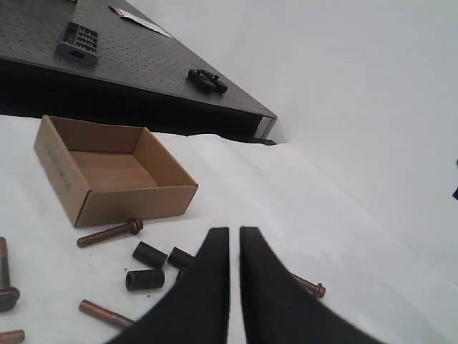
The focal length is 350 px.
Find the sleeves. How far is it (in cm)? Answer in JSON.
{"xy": [149, 254], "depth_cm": 36.6}
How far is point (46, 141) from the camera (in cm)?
42.5
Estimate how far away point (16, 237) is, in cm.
32.8
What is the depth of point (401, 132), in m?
0.776
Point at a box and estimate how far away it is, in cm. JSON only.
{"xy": [79, 208], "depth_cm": 36.1}
